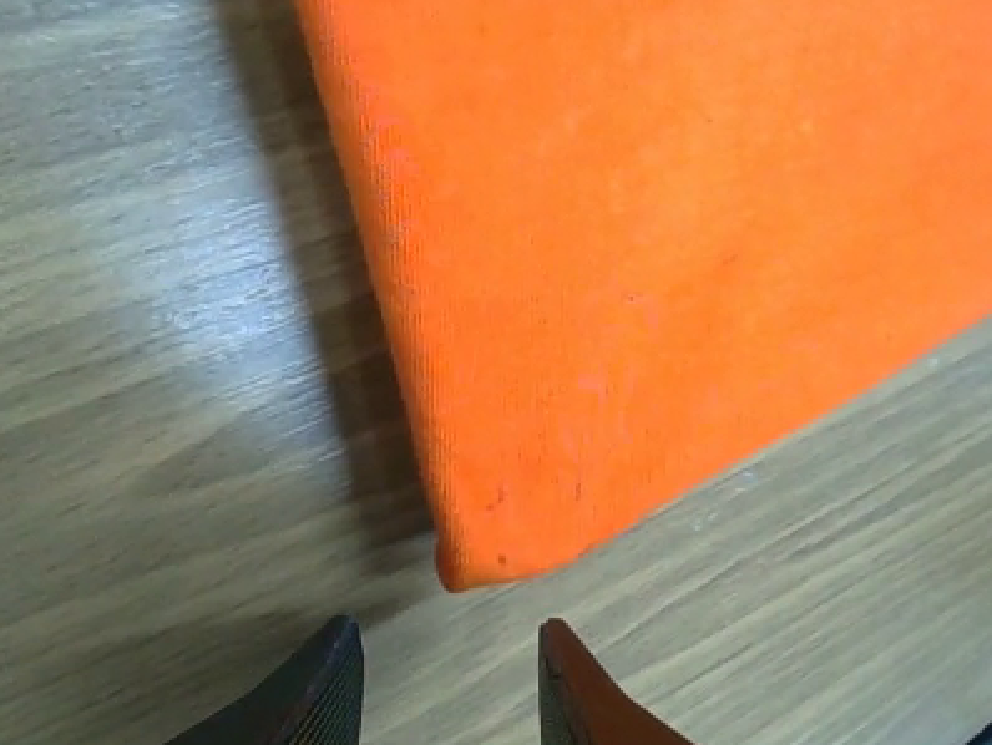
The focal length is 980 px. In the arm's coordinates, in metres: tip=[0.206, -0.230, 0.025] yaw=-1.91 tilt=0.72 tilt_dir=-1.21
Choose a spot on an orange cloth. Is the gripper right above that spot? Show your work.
Orange cloth: pixel (691, 165)
Spot straight below the gripper: (400, 600)
Offset right in the picture ~ 0.045 m
Offset up in the picture ~ 0.066 m
Picture right, in the arm's axes = (cos(yaw), sin(yaw)) = (cos(-1.91), sin(-1.91)) = (-0.333, -0.943)
Picture up, in the arm's axes = (-sin(yaw), cos(yaw)) = (0.943, -0.333)
Move = offset right * picture right + offset up * picture up = 0.045 * (-0.333, -0.943) + 0.066 * (0.943, -0.333) = (0.047, -0.064) m
New position = tip + move = (0.206, -0.230) + (0.047, -0.064) = (0.253, -0.294) m
Distance to move = sqrt(0.047**2 + (-0.064)**2) = 0.079 m
Lined up (within 0.02 m)? 0.079 >= 0.02, so no
